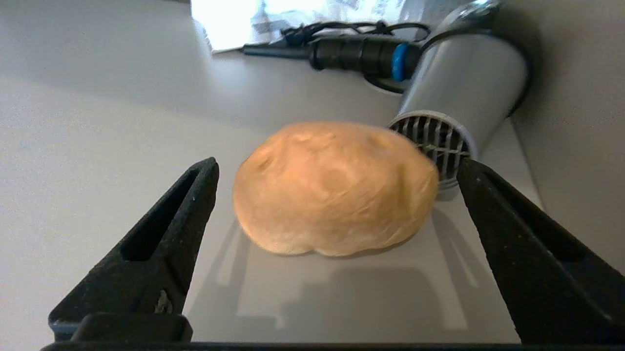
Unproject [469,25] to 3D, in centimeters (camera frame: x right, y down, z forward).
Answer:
(10.6, -10.4, 21.3)

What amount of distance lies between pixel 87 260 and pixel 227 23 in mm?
313

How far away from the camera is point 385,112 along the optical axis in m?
0.256

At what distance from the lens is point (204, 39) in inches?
13.43

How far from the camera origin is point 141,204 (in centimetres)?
17.0

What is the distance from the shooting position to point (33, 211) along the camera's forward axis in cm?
16.0

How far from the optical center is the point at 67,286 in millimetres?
136

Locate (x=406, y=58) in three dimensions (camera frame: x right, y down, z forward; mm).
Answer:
(74, -96, 253)

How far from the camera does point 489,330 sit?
0.131m

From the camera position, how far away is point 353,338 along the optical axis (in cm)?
12.7

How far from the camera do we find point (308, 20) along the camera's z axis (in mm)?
360
